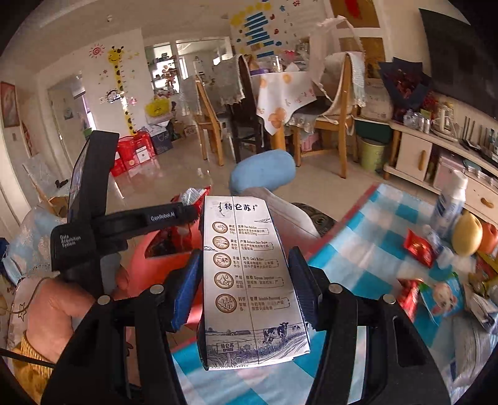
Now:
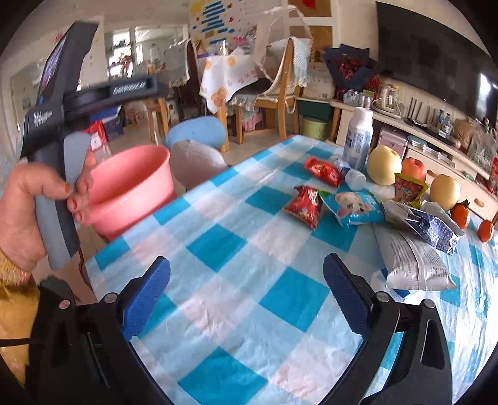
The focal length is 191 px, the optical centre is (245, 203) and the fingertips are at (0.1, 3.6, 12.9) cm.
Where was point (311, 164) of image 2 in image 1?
[410, 243]
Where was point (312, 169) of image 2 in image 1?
[410, 249]
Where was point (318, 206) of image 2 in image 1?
[417, 303]
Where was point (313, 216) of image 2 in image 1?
[412, 315]
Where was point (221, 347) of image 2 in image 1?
out of view
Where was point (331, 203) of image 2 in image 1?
[428, 298]
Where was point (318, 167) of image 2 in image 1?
[416, 247]
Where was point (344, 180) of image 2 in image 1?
[436, 260]
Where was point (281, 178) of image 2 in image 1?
[379, 259]
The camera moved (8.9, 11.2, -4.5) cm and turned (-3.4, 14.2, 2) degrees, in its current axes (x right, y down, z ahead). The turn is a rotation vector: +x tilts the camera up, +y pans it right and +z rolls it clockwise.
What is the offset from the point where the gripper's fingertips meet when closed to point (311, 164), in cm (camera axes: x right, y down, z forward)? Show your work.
Same point in image 1: (410, 243)
Lens distortion: too large to triangulate
Estimated depth ≈ 32.8 cm
Right of the camera ≈ 11.8 cm
Down from the camera ≈ -7.0 cm
From the fingertips = (right, down, depth) - fingertips = (11.8, -7.0, 32.8) - (0.1, 3.6, 12.9) = (11.7, -10.6, 19.9) cm
If I closed now, would that point be between the fingertips? no
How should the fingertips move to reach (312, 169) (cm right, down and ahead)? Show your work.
Same point in image 1: (410, 249)
Lens distortion: too large to triangulate
Estimated depth ≈ 32.3 cm
Right of the camera ≈ 11.8 cm
Down from the camera ≈ -6.1 cm
From the fingertips = (right, down, depth) - fingertips = (11.8, -6.1, 32.3) - (0.1, 3.6, 12.9) = (11.7, -9.7, 19.4) cm
If I closed now, would that point be between the fingertips? no
